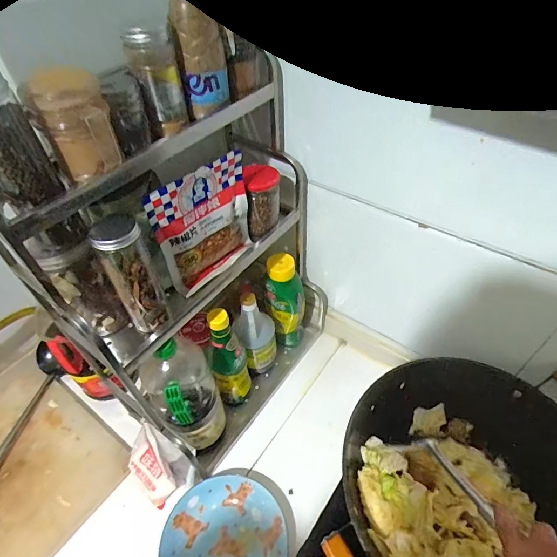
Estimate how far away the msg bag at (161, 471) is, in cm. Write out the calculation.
Edge pixels: (141, 422), (192, 484)
Real size ≈ 13.4 cm
Size in the image = √((192 - 141)² + (484 - 422)²) = 80 px
Focal length ≈ 370 px
Depth = focal length × real size / size in the image = 370 × 13.4 / 80 = 62.0 cm
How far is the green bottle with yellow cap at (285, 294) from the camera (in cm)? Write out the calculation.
Edge pixels: (275, 253), (295, 346)
Real size ≈ 20.3 cm
Size in the image = √((295 - 275)² + (346 - 253)²) = 95 px
Depth = focal length × real size / size in the image = 370 × 20.3 / 95 = 79.1 cm
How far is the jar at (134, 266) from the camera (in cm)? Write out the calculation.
Edge pixels: (104, 217), (161, 324)
Real size ≈ 15.2 cm
Size in the image = √((161 - 104)² + (324 - 217)²) = 121 px
Depth = focal length × real size / size in the image = 370 × 15.2 / 121 = 46.5 cm
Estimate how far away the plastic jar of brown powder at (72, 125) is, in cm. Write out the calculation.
Edge pixels: (47, 67), (98, 176)
Real size ≈ 11.8 cm
Size in the image = √((98 - 47)² + (176 - 67)²) = 120 px
Depth = focal length × real size / size in the image = 370 × 11.8 / 120 = 36.4 cm
